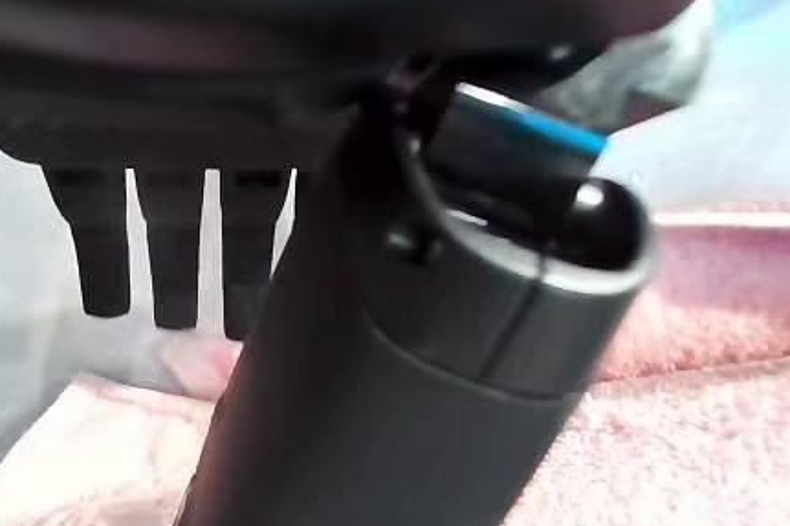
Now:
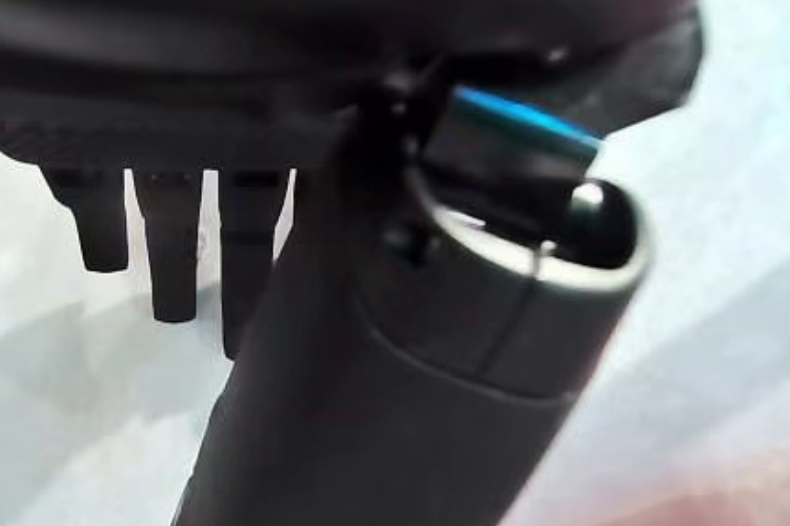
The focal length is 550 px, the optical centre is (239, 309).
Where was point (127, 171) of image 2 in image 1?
on the gripper
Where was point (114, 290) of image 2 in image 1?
moved
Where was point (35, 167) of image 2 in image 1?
on the gripper
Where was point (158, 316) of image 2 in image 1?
on the gripper
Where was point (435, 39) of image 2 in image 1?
on the gripper
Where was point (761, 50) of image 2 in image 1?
out of view
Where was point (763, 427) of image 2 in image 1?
out of view
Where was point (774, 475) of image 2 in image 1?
out of view
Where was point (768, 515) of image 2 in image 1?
out of view
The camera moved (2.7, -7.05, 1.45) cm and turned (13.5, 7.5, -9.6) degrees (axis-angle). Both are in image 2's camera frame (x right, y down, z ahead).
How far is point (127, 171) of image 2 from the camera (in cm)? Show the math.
Match in image 1: it moves with the camera, so can't triangulate
Depth by eye ≈ 5.8 cm
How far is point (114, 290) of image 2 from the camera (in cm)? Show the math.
Match in image 1: it moved, so can't triangulate
Depth by eye ≈ 5.7 cm
